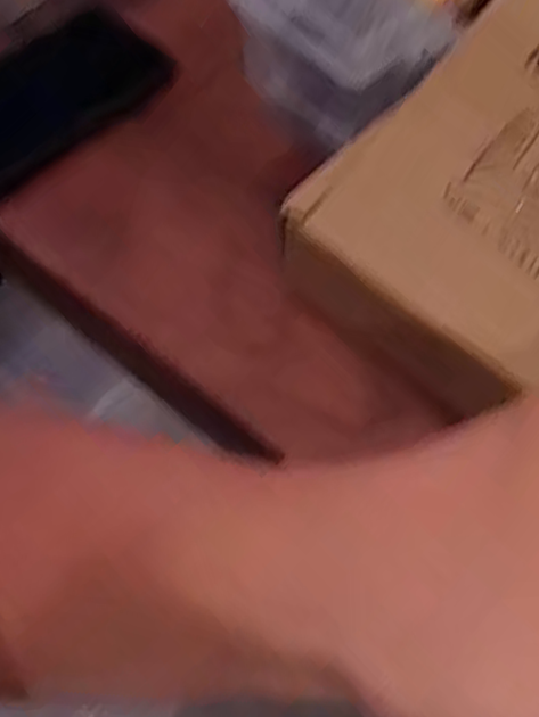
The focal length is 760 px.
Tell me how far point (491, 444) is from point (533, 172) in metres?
0.20

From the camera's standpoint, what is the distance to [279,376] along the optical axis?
36.3cm

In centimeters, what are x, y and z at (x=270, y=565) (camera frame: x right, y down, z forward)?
(0.1, 4.2, 15.9)

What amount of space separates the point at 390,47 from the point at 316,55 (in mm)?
37

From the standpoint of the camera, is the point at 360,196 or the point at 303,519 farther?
the point at 360,196

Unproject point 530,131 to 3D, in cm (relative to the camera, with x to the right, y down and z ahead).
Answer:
(11.5, -10.0, 31.9)

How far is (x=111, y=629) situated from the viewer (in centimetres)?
19.3

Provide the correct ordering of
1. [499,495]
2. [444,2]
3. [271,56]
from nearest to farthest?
1. [499,495]
2. [444,2]
3. [271,56]

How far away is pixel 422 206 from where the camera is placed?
0.32 meters

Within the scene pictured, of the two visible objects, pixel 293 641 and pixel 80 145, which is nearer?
pixel 293 641

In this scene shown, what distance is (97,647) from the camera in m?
0.20

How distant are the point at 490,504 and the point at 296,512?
0.131ft

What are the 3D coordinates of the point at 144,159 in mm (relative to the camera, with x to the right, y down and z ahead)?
(-72, -116, 441)

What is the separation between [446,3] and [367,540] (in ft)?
1.01

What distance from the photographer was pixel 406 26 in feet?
1.18

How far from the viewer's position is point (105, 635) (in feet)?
0.65

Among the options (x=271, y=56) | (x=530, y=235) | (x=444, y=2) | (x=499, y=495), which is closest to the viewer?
(x=499, y=495)

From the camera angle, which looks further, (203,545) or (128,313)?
(128,313)

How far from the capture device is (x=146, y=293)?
1.271ft

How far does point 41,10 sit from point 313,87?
8.75 inches

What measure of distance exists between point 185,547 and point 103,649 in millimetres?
54

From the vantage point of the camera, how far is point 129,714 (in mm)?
1005

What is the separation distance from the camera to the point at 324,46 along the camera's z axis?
36.0cm
